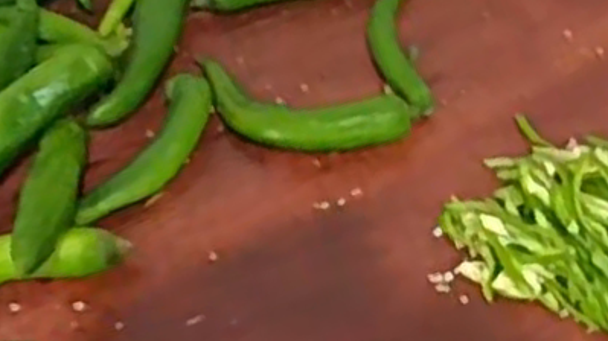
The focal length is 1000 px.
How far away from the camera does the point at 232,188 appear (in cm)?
46.9

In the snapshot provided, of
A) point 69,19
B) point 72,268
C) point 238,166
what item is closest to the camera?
point 72,268

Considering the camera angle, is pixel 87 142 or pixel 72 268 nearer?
pixel 72 268

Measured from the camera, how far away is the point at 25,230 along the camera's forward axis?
397mm

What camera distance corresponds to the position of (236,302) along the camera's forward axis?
1.410ft

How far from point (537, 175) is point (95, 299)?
200 mm

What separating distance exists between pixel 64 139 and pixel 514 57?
225 millimetres

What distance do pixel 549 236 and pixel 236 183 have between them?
14.6cm

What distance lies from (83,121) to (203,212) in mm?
77

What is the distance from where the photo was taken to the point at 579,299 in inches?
16.21

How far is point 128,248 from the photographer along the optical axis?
43.6 cm

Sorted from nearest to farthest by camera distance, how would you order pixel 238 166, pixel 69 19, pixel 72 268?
pixel 72 268 → pixel 238 166 → pixel 69 19

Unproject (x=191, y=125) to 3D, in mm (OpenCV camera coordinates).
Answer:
(-53, -21, 478)

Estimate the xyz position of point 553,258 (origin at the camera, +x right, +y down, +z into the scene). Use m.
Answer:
(0.105, 0.037, 0.416)

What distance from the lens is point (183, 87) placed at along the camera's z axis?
0.48 metres

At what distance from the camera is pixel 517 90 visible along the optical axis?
491mm

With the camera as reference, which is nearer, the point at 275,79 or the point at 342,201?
the point at 342,201

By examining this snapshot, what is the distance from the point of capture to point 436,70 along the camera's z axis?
506mm

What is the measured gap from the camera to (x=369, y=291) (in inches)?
16.92

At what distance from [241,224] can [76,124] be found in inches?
3.74

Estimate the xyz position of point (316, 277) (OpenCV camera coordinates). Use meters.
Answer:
(0.005, 0.047, 0.436)

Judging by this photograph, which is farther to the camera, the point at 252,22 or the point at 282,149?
the point at 252,22

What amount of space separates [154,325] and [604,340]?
0.19 meters
